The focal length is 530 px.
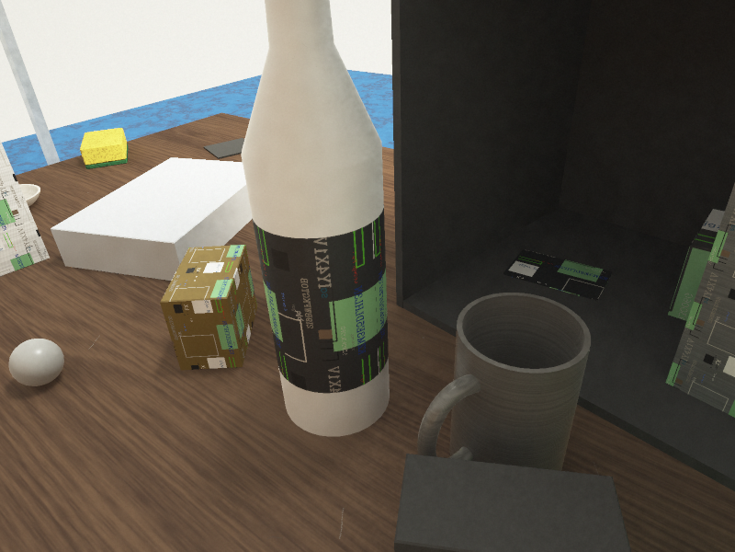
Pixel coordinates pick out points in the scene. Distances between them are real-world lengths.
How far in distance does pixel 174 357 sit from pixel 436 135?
27.7cm

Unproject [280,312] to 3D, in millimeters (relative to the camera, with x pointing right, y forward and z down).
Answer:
(-51, 311, 21)

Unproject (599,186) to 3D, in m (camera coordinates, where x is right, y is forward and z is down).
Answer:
(0.250, 0.571, -0.097)

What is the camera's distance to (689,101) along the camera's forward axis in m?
0.477

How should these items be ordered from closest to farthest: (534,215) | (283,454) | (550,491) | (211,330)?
(550,491) < (283,454) < (211,330) < (534,215)

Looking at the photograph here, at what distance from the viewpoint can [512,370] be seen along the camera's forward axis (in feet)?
0.843

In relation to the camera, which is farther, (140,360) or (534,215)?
(534,215)

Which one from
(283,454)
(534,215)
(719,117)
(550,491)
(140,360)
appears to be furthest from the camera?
(534,215)

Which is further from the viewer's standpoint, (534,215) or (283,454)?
(534,215)

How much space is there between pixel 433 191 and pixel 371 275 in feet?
0.541

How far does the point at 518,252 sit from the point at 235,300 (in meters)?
0.286

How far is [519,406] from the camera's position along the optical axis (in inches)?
10.52

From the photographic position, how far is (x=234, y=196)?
23.55 inches

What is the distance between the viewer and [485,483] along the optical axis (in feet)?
0.787

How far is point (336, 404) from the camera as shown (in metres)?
0.338

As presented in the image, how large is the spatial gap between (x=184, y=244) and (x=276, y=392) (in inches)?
8.06

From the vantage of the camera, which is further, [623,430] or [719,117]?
[719,117]

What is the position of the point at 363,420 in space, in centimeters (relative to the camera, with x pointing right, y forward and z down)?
(-0.3, 35.4, 9.7)

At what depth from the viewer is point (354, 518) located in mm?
303

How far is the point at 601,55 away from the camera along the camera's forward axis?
51.7cm

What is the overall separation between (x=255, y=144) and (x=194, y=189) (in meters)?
0.379

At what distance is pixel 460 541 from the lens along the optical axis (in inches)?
8.56

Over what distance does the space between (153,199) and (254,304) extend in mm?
216
